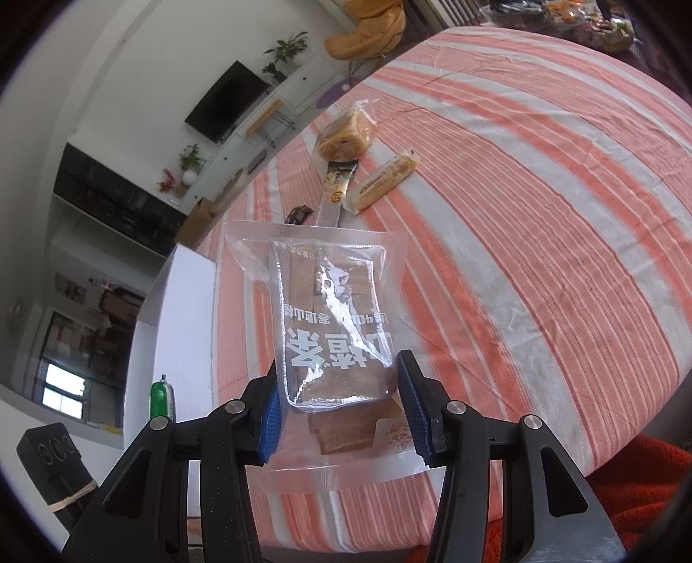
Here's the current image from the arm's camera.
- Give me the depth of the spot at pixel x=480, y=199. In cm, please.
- 20.3 cm.
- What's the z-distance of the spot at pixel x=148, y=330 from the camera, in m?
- 0.576 m.
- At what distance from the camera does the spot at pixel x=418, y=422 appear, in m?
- 0.079 m.
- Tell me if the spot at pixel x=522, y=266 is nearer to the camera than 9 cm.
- No.
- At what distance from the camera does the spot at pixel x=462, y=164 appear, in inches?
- 9.0 in.
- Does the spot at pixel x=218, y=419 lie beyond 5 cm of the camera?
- Yes.
